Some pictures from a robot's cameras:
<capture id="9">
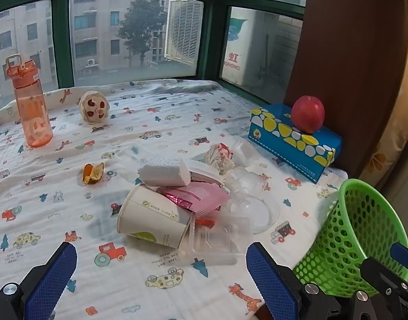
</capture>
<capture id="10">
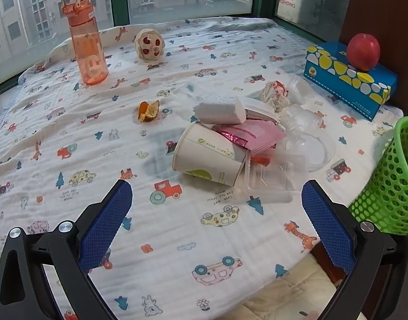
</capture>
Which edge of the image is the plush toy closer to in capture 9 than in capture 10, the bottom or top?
bottom
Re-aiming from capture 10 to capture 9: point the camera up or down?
up
